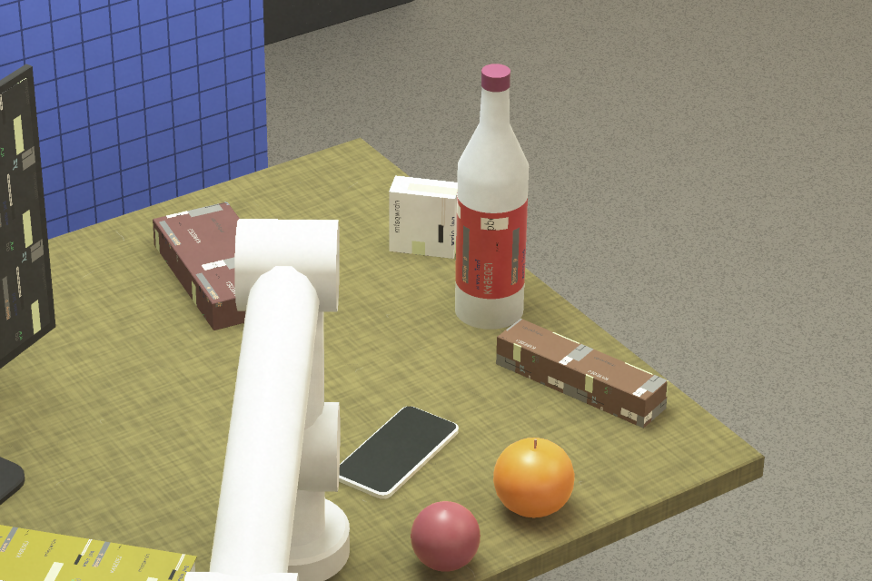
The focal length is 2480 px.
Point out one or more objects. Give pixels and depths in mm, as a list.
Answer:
- box [422,217]: 2805 mm
- ball [445,536]: 2332 mm

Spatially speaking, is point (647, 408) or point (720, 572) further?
point (720, 572)

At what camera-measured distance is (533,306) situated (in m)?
2.751

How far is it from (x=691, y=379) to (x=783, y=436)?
0.600 feet

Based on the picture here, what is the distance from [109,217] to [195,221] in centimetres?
42.0

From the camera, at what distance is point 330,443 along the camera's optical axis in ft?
7.483

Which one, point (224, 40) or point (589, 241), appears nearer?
point (224, 40)

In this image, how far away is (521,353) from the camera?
8.614 feet

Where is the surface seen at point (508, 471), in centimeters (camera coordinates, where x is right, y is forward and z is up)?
(7.0, 240.8, -17.6)

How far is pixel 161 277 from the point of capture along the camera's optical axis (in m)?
2.790

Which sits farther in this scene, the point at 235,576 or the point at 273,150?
the point at 273,150

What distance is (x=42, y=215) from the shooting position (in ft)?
8.198

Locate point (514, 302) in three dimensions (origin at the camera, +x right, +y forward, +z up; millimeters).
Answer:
(86, 2706, -13)

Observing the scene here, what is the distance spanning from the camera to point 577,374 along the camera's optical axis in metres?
2.589

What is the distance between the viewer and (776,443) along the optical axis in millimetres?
3575

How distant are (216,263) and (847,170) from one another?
1750 millimetres

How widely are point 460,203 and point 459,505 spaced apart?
415 millimetres

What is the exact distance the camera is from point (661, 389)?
2.569 metres
